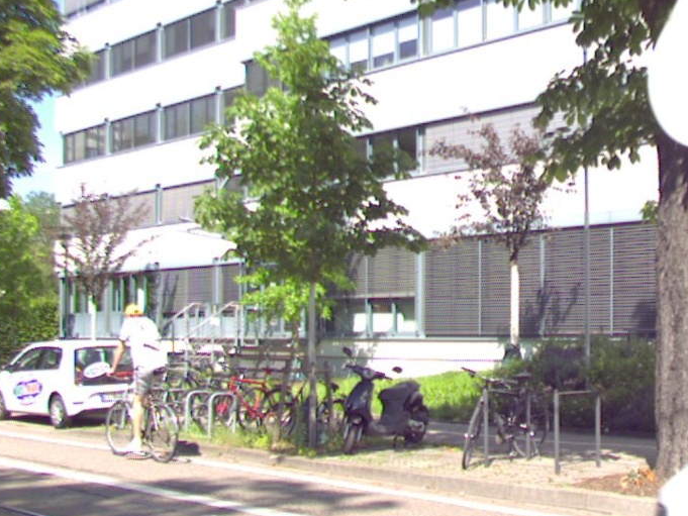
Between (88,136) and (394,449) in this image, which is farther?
(88,136)

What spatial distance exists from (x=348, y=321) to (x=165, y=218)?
43.7ft

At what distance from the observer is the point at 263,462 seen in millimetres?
13018

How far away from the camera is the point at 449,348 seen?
2607 cm

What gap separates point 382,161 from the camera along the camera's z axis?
44.0 ft

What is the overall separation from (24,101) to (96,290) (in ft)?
30.7

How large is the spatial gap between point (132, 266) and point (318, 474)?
1214 inches

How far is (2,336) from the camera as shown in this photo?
165ft

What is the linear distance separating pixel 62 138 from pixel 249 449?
36.2 m

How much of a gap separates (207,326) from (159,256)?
13.6 ft

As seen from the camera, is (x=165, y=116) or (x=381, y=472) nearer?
(x=381, y=472)

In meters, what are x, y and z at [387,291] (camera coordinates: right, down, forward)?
(1.27, 0.93, 28.43)

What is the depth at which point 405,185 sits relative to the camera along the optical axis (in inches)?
553

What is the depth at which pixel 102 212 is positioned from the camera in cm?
3729

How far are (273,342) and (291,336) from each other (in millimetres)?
727

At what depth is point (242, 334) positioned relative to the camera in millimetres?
29515

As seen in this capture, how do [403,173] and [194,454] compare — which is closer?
[194,454]

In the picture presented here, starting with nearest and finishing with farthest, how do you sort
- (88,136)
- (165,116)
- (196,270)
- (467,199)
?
(467,199) → (196,270) → (165,116) → (88,136)

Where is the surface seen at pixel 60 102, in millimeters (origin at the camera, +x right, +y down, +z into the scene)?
(-12277, -6561, 47153)

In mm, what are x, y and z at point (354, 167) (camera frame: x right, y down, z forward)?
(167, -1170, 13651)

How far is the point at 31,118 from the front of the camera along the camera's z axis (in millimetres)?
24879

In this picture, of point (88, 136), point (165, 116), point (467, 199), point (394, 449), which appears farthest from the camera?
point (88, 136)

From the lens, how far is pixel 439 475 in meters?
11.0
